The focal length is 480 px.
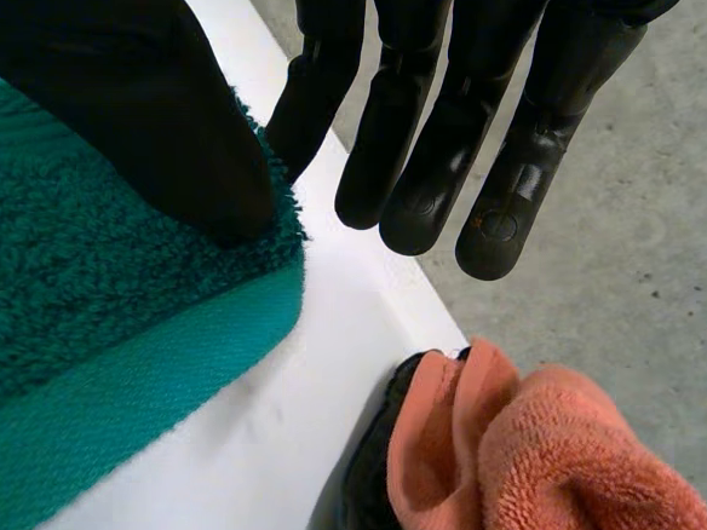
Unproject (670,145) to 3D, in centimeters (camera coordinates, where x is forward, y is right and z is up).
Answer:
(48.3, 31.8, 12.0)

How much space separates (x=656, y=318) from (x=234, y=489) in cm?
52.6

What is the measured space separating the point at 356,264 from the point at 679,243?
1.177 ft

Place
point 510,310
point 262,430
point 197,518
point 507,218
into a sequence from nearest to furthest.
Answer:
point 507,218
point 197,518
point 262,430
point 510,310

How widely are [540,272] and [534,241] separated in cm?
3.8

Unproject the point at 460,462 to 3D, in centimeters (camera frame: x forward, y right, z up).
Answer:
(18.7, 4.2, -7.7)

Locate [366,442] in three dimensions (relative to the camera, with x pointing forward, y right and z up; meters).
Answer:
(0.247, 0.007, -0.092)

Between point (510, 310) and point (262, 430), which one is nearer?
point (262, 430)

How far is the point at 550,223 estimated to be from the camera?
1.753 feet

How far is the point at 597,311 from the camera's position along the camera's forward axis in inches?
21.72

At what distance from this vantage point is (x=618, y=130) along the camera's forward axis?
1.607ft

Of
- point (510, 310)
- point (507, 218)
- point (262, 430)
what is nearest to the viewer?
point (507, 218)

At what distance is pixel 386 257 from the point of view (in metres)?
0.49

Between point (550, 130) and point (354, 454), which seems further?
point (354, 454)

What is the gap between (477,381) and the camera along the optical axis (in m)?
0.26

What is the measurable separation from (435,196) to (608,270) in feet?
1.59

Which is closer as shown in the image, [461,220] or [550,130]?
[550,130]

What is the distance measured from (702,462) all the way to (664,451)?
4.3cm

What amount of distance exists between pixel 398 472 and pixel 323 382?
88mm

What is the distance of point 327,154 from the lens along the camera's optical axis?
0.49 m

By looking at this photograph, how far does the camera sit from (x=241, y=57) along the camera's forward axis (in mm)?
416

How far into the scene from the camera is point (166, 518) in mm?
151

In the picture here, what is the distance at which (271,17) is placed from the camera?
1.760ft
